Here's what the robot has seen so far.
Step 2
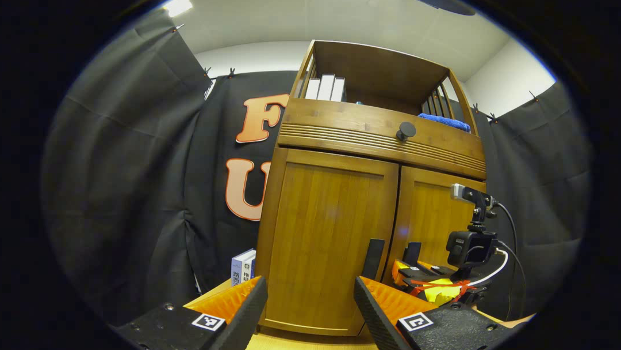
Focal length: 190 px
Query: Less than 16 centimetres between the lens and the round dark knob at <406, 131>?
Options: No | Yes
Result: No
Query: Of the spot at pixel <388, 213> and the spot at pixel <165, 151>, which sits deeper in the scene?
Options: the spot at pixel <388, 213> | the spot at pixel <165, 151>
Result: the spot at pixel <165, 151>
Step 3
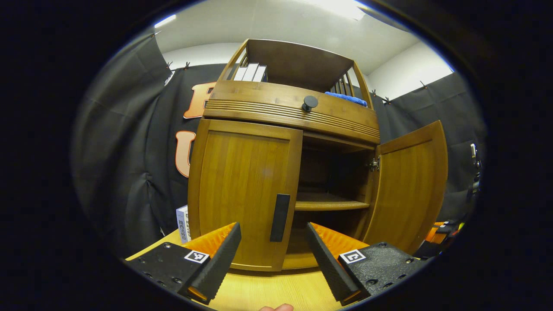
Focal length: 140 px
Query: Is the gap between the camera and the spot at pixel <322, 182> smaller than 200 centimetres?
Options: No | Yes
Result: Yes
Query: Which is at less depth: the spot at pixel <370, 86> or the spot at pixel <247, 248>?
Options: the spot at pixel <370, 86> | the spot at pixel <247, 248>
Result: the spot at pixel <247, 248>
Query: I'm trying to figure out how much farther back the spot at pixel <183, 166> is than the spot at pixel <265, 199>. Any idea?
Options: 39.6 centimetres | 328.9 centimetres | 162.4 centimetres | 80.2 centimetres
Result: 39.6 centimetres
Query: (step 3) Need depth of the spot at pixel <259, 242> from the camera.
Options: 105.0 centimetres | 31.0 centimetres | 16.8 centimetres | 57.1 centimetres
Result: 31.0 centimetres
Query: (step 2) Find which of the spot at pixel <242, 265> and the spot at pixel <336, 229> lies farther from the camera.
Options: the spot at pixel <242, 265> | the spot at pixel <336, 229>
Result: the spot at pixel <242, 265>
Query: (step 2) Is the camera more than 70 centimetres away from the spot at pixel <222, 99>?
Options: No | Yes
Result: Yes
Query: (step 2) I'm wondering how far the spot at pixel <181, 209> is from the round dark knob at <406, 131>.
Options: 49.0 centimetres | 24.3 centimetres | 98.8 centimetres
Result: 98.8 centimetres
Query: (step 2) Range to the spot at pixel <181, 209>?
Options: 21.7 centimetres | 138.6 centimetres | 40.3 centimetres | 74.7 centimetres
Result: 74.7 centimetres
